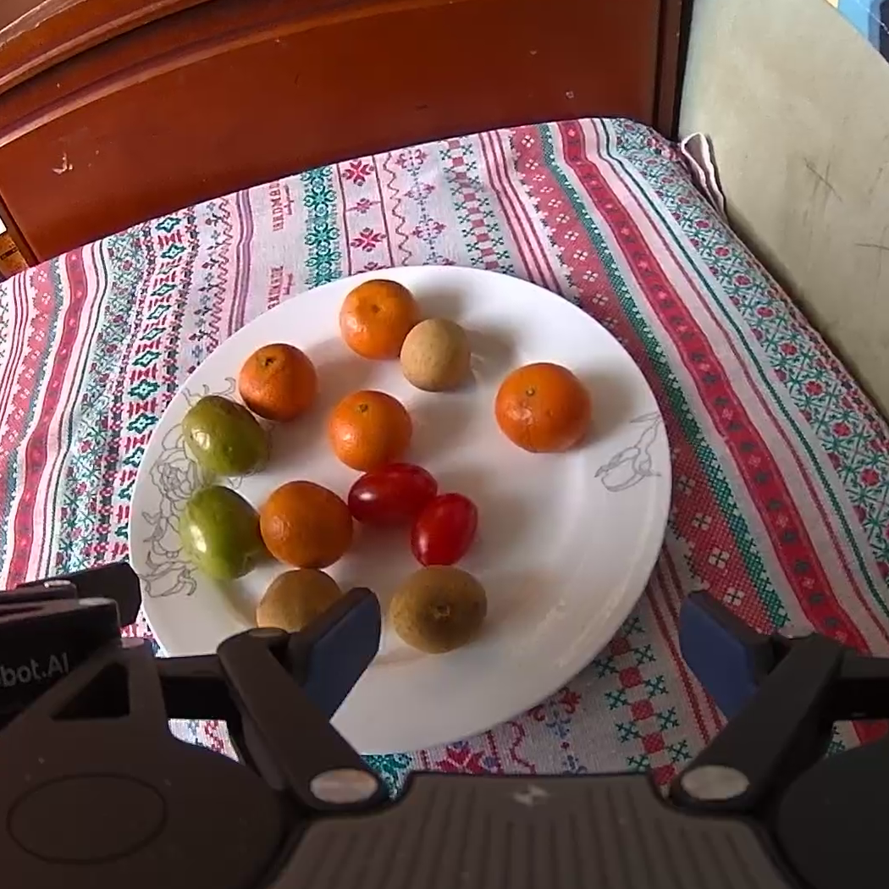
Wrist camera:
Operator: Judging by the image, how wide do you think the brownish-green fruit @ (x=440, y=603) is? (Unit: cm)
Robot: 2.8 cm
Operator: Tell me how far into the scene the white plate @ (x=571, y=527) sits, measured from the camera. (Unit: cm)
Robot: 21.1 cm from the camera.
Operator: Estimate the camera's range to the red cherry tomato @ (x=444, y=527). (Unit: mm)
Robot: Roughly 200 mm from the viewpoint.
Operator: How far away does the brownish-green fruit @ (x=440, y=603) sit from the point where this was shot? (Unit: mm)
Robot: Depth: 175 mm.
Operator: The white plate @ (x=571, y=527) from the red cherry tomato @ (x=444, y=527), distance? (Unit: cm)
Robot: They're about 4.3 cm apart.
